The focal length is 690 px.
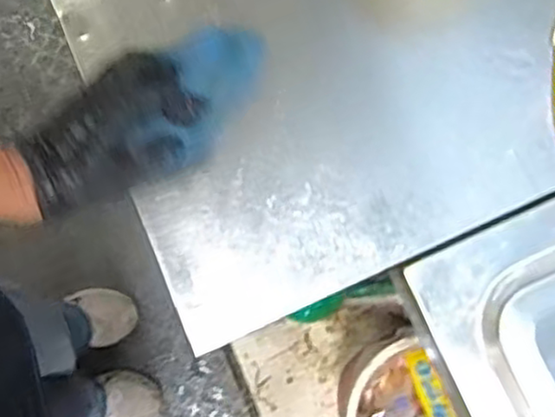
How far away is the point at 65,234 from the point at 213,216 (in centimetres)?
83.2

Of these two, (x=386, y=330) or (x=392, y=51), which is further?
(x=386, y=330)

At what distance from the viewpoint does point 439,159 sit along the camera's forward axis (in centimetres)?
52.8

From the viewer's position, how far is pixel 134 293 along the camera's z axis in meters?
1.272

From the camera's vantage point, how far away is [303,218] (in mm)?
515

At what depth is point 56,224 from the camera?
127.2cm

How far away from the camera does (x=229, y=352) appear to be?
1308 millimetres

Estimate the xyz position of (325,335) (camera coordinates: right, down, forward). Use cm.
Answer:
(8.7, 22.7, 130.3)

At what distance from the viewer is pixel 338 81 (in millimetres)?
534

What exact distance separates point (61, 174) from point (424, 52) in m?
0.293

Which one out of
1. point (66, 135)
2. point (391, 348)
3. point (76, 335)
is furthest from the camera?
point (76, 335)

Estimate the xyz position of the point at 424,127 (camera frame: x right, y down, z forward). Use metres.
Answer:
(0.113, -0.064, 0.532)

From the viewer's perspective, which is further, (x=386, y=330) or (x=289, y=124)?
(x=386, y=330)

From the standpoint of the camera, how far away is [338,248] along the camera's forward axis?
20.13 inches

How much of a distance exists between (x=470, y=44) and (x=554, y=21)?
6.8 cm

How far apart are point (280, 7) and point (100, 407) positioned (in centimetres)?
87.1

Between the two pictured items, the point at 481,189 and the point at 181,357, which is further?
the point at 181,357

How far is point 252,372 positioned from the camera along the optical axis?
130.4cm

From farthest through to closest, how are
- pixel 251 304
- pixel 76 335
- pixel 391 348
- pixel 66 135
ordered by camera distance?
pixel 76 335
pixel 391 348
pixel 251 304
pixel 66 135

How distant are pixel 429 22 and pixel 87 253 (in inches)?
35.23

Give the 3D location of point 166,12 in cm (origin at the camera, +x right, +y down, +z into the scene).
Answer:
(-8.8, -15.5, 52.5)

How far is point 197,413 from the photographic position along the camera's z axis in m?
1.290

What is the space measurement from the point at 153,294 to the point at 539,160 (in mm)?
883
